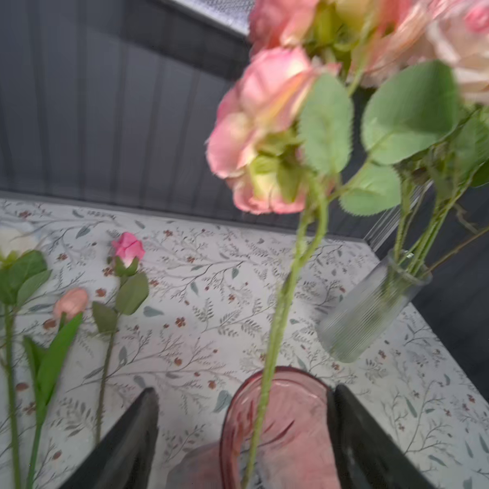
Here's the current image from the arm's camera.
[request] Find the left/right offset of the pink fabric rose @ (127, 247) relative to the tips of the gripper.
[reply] 7.1 in left
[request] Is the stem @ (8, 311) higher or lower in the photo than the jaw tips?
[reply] higher
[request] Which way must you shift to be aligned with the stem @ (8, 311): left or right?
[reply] left
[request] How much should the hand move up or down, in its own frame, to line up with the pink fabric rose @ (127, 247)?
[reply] 4.4 in down
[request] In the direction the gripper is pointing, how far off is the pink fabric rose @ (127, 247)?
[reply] 13.0 in
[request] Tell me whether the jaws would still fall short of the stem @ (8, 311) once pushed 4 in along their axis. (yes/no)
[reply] yes
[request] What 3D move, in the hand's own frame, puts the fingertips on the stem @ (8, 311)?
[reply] 11.6 in left, then 5.4 in down, then 8.5 in forward
